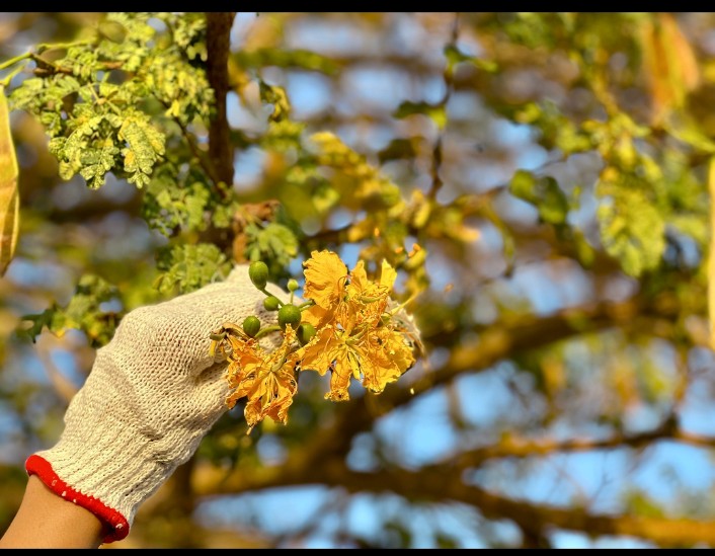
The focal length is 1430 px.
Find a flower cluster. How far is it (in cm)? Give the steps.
Pixel: (318, 337)
Edges: (227, 376), (401, 307)
Apparent size = sqrt((401 - 227)^2 + (376 - 307)^2) = 187 px
Real size ≈ 10.7 cm
Depth = focal length * real size / apparent size = 1430 * 10.7 / 187 = 81.8 cm
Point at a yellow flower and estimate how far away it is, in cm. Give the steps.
Pixel: (358, 358)
Edges: (301, 360), (413, 356)
Apparent size = sqrt((413 - 301)^2 + (360 - 356)^2) = 112 px
Real size ≈ 6.4 cm
Depth = focal length * real size / apparent size = 1430 * 6.4 / 112 = 81.7 cm
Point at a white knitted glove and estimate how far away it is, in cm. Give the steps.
Pixel: (147, 402)
Edges: (74, 501), (246, 264)
Apparent size = sqrt((246 - 74)^2 + (501 - 264)^2) = 293 px
Real size ≈ 17.9 cm
Depth = focal length * real size / apparent size = 1430 * 17.9 / 293 = 87.4 cm
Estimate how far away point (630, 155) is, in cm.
118.7
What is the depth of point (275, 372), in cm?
81.0
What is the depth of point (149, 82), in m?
0.932
